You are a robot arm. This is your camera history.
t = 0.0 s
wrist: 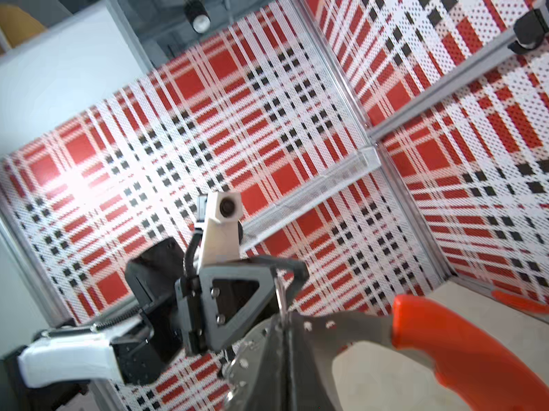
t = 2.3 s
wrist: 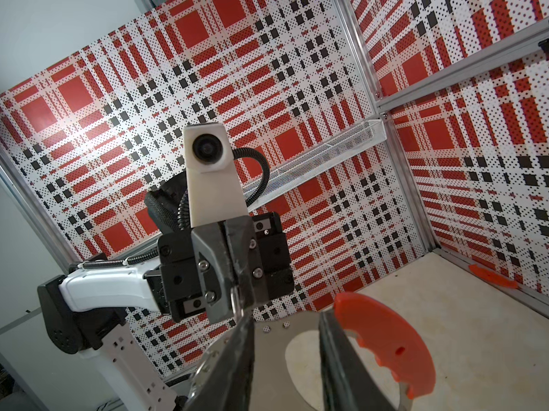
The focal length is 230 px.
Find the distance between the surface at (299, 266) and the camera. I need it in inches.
30.6

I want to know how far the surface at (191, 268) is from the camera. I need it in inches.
7.3

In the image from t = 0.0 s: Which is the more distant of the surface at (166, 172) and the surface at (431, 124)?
surface at (166, 172)

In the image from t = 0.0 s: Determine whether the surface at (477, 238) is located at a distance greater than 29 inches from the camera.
No

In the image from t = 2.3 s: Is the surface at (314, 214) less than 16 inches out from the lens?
No

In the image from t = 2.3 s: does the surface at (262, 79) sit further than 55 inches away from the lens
No

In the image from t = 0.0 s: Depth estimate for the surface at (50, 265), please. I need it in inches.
27.9

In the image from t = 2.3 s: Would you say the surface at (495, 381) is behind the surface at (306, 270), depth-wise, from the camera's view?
No

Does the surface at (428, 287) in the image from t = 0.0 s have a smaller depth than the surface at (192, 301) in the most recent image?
No

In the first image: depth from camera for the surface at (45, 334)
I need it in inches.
14.0

